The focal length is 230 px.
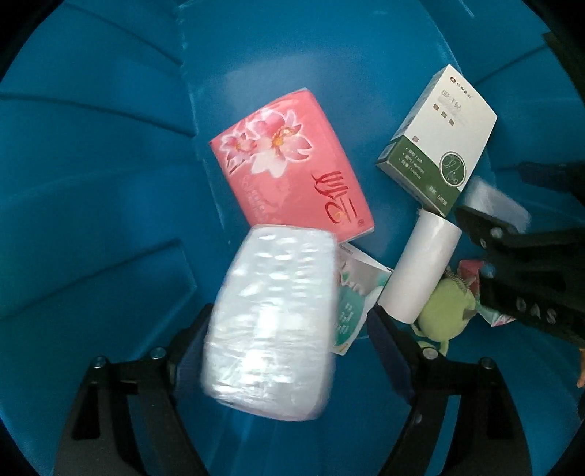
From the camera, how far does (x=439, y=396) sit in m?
0.049

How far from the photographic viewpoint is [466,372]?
0.055 metres

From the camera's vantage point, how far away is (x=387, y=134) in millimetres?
154

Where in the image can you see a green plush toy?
[446, 311]

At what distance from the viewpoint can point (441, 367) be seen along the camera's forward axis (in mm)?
60

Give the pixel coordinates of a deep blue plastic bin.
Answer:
(110,183)

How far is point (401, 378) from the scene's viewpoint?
67mm

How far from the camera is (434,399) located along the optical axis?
0.048 metres

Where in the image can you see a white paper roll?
(421,267)

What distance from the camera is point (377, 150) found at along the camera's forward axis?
158 mm
